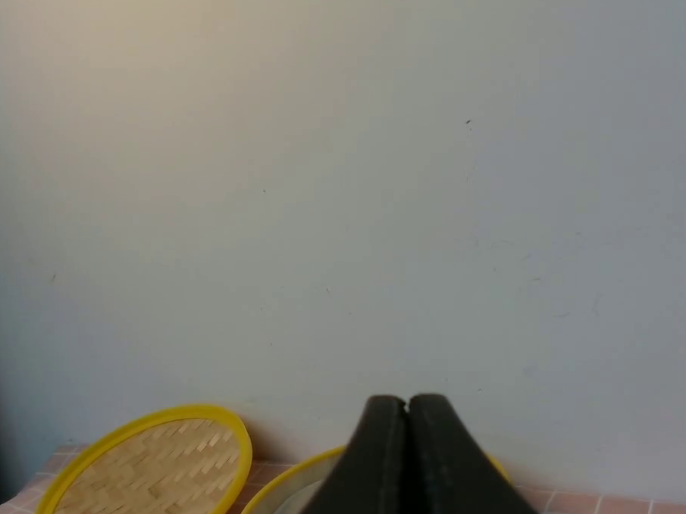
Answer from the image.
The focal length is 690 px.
the surface at [200, 400] camera distance - 87 cm
measured depth of the surface at [321, 345] - 75 cm
the surface at [197, 223] depth beyond the surface at [471, 319] - 11 cm
estimated depth of the surface at [633, 148] - 55 cm
depth to the surface at [408, 299] - 69 cm
the surface at [280, 428] z-depth - 82 cm
3D distance between the surface at [321, 345] and the surface at [408, 299] - 12 cm
